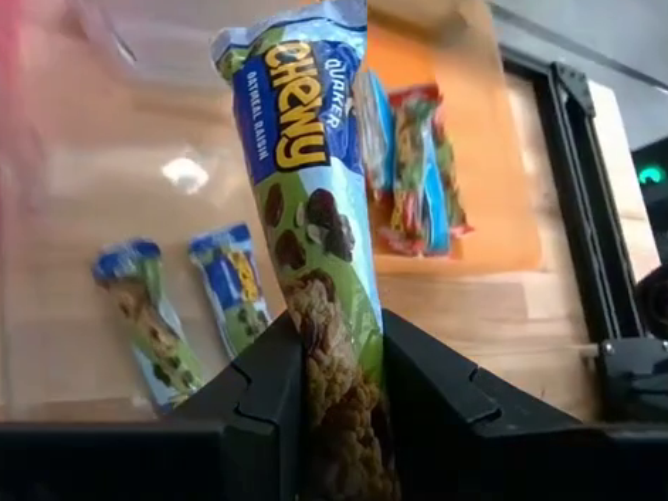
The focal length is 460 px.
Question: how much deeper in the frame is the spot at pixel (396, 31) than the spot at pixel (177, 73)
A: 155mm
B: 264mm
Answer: A

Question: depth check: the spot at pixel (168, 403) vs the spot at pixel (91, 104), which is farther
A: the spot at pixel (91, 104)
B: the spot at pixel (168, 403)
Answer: A

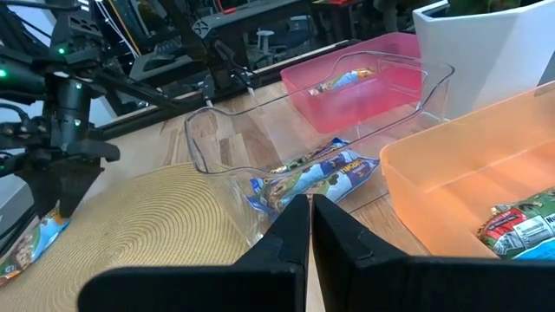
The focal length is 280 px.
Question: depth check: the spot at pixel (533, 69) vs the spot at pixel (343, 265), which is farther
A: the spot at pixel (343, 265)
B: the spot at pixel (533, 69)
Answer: B

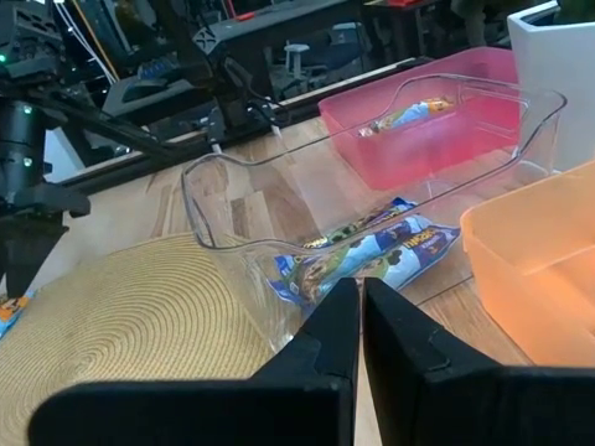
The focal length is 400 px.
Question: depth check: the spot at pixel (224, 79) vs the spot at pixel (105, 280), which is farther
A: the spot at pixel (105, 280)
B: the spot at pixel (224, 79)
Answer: B

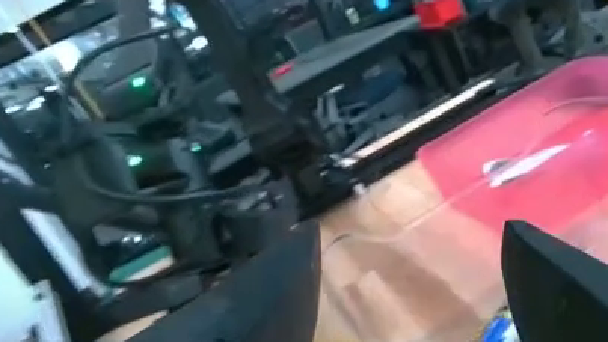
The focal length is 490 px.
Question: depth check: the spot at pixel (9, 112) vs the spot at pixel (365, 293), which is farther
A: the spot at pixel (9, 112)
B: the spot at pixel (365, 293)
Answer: A

